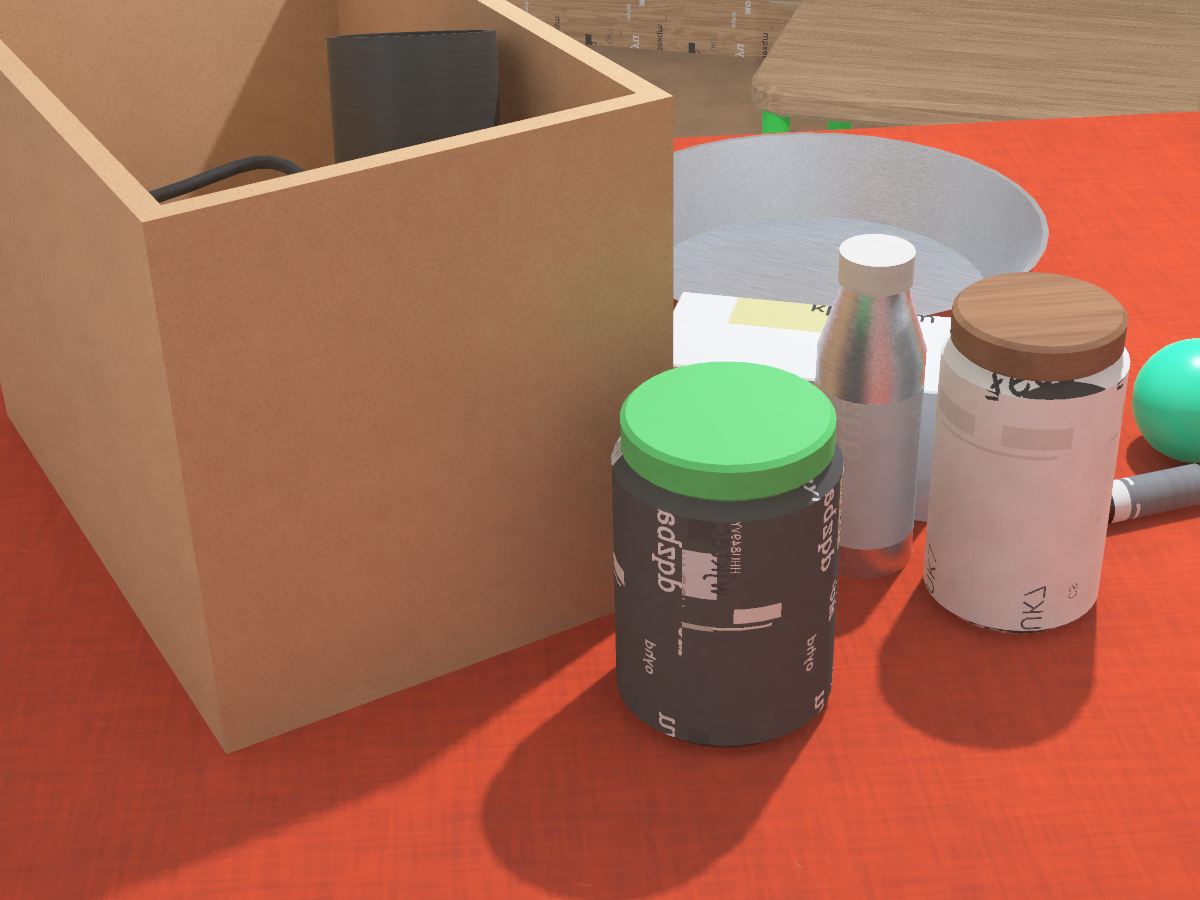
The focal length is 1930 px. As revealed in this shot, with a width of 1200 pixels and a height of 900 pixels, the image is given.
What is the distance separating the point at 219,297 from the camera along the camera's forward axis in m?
0.64

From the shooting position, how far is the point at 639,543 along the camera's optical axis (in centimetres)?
68.9

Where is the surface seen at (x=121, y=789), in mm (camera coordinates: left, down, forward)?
(177, 126, 713)

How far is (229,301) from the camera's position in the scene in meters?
0.64

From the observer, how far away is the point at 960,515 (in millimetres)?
761

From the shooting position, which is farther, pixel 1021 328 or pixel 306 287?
pixel 1021 328

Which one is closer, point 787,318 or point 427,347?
point 427,347

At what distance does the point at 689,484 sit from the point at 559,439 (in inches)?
3.64

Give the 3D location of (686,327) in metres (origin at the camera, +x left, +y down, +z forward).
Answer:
(-0.039, -0.056, 0.873)

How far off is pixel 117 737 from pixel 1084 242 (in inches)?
24.55

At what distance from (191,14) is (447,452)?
0.993ft

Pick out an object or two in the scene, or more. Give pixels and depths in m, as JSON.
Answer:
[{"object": "jar", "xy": [1025, 450], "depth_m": 0.731}]

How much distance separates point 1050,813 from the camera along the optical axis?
0.69m

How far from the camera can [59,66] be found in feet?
2.88

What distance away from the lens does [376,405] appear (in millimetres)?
693

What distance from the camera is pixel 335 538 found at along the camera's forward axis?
2.329 feet

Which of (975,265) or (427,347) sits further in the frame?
(975,265)

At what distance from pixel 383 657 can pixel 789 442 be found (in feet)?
0.61
